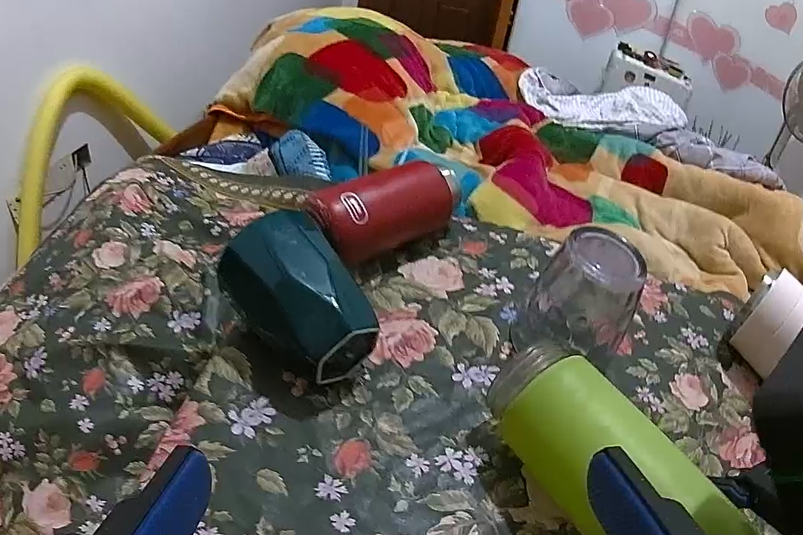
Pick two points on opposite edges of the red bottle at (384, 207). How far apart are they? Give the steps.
Real size ≈ 5.8 cm
Opposite edges: (372, 173), (399, 245)
Size in the image = sqrt((399 - 372)^2 + (245 - 173)^2) = 77 px
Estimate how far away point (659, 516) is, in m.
0.08
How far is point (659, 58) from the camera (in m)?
1.48
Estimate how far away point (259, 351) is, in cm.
27.7
